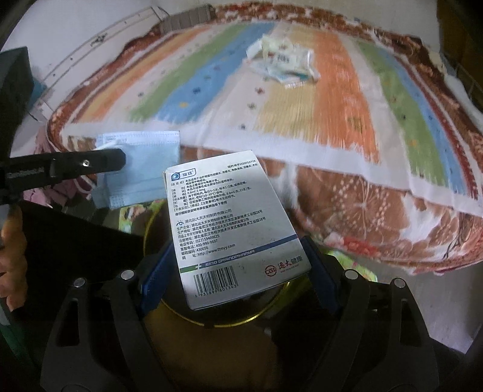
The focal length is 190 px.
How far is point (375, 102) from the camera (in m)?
0.301
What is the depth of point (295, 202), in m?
0.291
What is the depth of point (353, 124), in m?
0.272
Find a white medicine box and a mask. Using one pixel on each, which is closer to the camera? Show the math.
White medicine box: pixel (229, 217), depth ≈ 10.9 cm
Mask: pixel (142, 169), depth ≈ 15.2 cm
Compare the depths: 10.9 < 15.2
Closer to the camera: white medicine box
